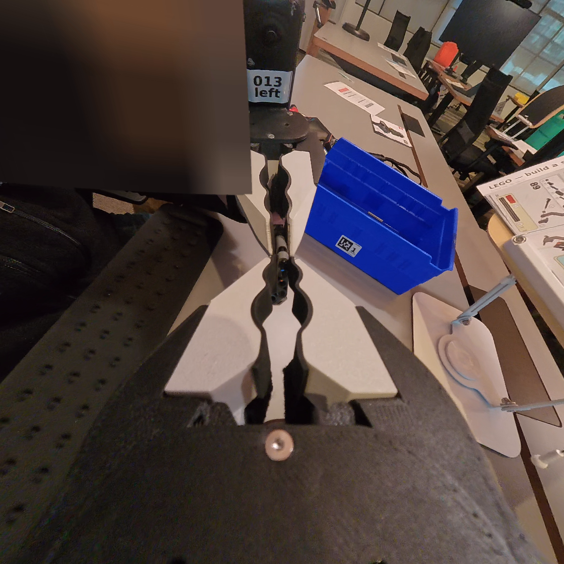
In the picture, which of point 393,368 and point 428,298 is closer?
point 393,368

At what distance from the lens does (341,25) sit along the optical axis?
1981 mm

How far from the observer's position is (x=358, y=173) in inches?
20.43

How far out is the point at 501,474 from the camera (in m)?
0.305

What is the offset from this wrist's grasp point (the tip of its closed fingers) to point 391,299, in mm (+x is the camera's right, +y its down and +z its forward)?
(196, 47, 271)

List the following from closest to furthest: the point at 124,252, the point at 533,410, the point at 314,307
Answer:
the point at 314,307, the point at 124,252, the point at 533,410

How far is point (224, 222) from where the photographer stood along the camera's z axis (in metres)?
0.403

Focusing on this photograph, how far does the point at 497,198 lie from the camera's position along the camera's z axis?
13.51 inches

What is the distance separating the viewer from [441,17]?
4.737m

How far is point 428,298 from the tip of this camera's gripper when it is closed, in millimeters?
409

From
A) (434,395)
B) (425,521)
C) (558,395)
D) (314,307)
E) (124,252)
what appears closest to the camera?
(425,521)

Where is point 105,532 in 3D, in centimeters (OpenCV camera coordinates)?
(-2.9, 4.1, 3.9)

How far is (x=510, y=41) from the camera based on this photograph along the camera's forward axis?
4.337m

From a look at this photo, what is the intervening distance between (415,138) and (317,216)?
1.009 meters

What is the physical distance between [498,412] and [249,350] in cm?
46.7

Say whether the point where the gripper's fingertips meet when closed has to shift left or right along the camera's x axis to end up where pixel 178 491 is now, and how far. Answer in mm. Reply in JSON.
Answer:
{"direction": "left", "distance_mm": 19}

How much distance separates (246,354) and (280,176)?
0.165m

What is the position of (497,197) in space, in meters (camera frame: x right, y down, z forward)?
(0.313, -0.123, 0.343)

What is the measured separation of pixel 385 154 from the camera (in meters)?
0.841

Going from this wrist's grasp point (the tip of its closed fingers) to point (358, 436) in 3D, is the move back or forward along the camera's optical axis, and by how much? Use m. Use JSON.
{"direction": "back", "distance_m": 0.102}

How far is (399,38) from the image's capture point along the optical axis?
4331 mm

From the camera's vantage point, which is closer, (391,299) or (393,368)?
(393,368)

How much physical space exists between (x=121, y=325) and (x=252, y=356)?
238 mm

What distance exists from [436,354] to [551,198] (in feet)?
0.847

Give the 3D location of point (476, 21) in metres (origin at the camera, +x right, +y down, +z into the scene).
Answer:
(3.468, -4.660, 4.230)

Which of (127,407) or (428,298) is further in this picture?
(428,298)

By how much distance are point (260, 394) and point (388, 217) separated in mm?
472
